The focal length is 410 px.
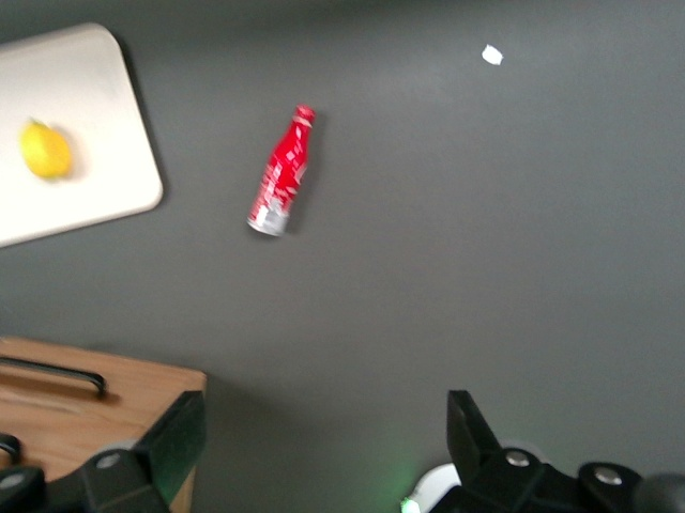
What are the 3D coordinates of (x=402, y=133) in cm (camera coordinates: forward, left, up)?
(62.6, -8.4, 18.9)

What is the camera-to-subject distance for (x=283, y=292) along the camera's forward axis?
66.1cm

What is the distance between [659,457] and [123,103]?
1053 millimetres

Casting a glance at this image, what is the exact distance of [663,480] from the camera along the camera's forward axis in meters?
0.183

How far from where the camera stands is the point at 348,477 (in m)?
0.708

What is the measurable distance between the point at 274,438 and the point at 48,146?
56.6 centimetres

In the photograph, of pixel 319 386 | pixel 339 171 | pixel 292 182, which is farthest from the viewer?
pixel 319 386

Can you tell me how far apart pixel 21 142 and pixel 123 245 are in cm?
19.1

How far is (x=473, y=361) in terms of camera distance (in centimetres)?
67.9

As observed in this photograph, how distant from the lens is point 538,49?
60.8 cm

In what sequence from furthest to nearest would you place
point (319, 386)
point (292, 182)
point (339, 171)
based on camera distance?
point (319, 386), point (339, 171), point (292, 182)

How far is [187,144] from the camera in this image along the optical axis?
0.627m

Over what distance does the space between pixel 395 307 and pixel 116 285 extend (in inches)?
17.73

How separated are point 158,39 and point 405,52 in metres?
0.365

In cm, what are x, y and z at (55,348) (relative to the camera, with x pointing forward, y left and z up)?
(66.4, 47.5, -15.0)

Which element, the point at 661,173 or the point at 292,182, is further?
the point at 661,173

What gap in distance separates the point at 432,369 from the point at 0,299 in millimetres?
712

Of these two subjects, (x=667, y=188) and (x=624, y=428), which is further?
(x=624, y=428)

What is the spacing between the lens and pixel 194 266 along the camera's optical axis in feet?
2.148

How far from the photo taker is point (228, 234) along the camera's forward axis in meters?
0.648

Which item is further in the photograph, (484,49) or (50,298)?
(50,298)

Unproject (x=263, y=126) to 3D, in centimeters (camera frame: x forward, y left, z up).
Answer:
(62.4, 12.7, 19.8)

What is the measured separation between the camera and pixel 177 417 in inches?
4.76
